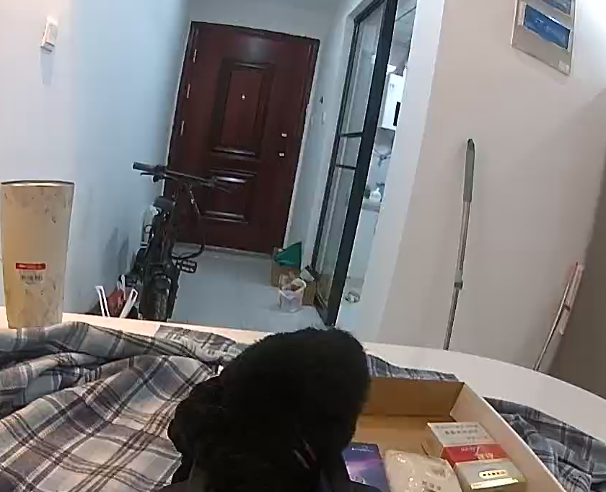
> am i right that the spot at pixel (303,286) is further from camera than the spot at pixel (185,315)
Yes.
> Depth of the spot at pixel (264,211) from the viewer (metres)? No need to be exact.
4.3
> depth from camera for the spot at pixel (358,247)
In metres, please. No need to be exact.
2.7
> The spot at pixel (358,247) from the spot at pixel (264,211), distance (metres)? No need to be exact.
1.7
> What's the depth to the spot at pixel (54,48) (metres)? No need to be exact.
1.1
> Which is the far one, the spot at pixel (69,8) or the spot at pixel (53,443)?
spot at pixel (69,8)
